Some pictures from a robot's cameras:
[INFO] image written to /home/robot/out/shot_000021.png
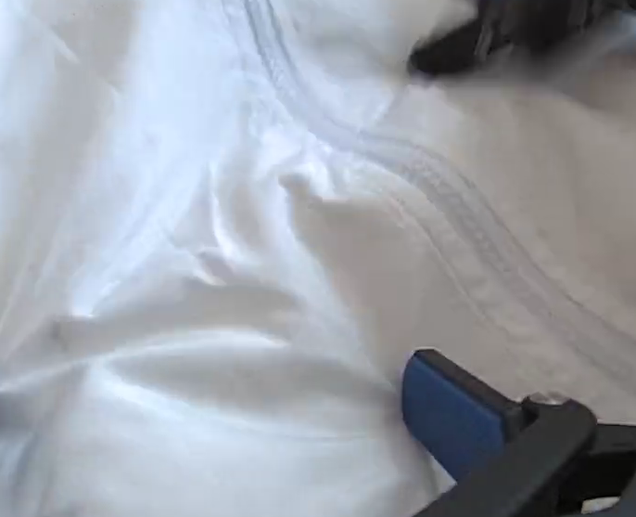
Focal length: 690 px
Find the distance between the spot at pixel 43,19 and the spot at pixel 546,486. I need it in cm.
25.7 cm

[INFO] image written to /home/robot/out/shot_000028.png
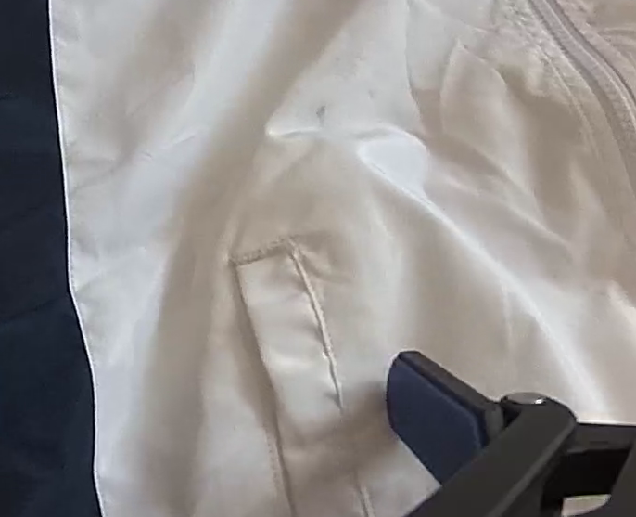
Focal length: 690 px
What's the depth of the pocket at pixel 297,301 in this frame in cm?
18.6 cm

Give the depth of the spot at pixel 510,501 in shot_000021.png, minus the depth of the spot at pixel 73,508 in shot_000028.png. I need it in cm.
-7.1 cm

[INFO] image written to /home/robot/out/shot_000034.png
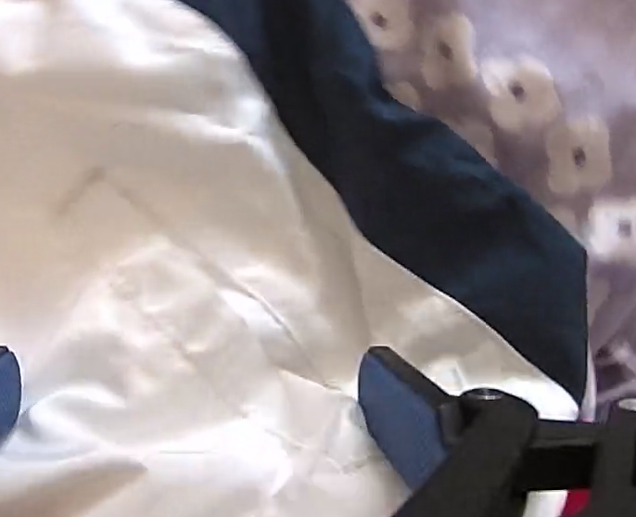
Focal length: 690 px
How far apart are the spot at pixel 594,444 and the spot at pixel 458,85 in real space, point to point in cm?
12.9 cm

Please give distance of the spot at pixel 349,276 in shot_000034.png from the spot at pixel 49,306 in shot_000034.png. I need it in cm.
7.2 cm

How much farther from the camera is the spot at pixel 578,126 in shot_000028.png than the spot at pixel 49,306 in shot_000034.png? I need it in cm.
7.8 cm

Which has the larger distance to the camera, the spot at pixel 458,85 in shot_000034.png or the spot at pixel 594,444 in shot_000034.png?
The spot at pixel 458,85 in shot_000034.png

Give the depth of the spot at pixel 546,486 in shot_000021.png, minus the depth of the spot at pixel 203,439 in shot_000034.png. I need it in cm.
-6.6 cm

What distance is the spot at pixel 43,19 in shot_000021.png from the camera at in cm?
25.6 cm

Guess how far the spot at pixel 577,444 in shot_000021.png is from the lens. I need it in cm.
9.1 cm

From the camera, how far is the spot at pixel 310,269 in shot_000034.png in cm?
16.9 cm

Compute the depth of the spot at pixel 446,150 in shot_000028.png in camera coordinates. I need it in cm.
21.9 cm

